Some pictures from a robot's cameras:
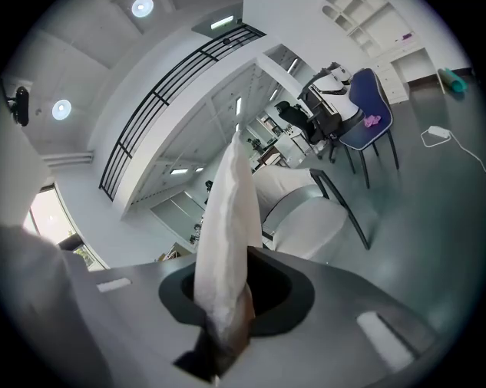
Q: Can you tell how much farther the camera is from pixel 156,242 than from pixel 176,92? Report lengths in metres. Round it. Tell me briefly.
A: Looks like 1.1 m.
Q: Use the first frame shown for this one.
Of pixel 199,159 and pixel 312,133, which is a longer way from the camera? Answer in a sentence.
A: Pixel 199,159 is further away.
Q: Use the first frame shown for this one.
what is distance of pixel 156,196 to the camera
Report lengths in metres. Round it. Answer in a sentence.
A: The camera is 4.1 m from pixel 156,196.
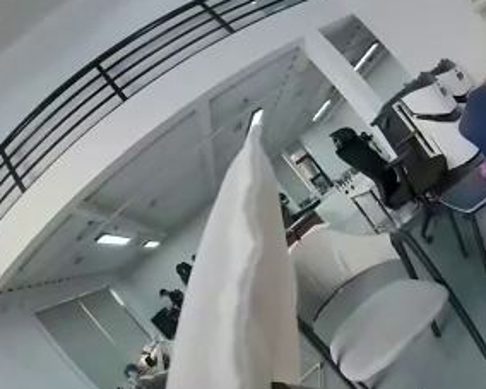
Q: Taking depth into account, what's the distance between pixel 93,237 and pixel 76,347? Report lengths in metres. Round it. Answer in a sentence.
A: It's about 1.9 m.
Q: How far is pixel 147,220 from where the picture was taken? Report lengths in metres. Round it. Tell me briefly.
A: Around 5.2 m.
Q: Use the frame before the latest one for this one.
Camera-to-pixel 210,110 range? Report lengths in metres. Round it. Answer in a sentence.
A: The depth is 2.6 m.
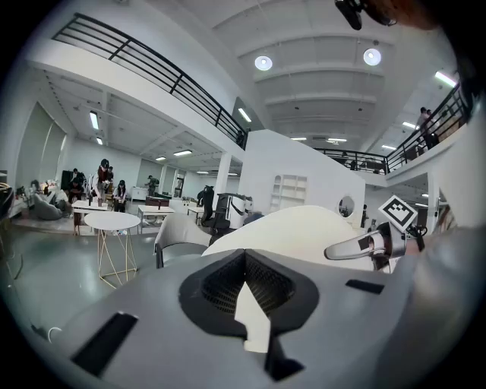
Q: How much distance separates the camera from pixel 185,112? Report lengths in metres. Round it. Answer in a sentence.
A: Pixel 185,112 sits about 2.0 m away.
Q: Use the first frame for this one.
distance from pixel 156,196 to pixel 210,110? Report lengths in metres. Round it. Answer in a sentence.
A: That's roughly 3.9 m.
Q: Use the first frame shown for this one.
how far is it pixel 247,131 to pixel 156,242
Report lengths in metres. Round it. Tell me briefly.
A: ~5.6 m
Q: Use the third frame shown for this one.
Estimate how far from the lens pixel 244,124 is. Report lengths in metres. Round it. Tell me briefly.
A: Depth: 5.7 m.
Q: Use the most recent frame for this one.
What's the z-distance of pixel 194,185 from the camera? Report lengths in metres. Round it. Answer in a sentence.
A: That's 5.8 m.
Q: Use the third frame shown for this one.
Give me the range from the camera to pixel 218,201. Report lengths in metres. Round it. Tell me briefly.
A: Somewhere near 2.7 m.
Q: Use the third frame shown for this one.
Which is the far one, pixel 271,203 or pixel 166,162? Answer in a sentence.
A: My answer is pixel 166,162.
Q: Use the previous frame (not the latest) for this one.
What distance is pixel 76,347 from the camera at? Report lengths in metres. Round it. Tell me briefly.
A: Looks like 3.4 m.
